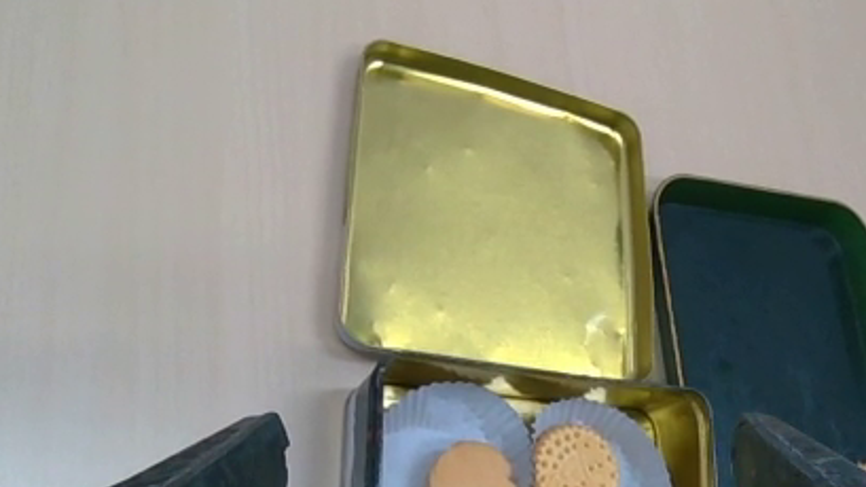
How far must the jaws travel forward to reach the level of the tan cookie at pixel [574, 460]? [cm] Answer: Around 13.2 cm.
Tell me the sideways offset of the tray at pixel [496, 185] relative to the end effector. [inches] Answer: Left by 0.7 in.
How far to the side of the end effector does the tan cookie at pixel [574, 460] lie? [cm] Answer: Right by 2.3 cm.
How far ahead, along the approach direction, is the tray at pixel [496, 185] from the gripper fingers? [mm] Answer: Around 275 mm.
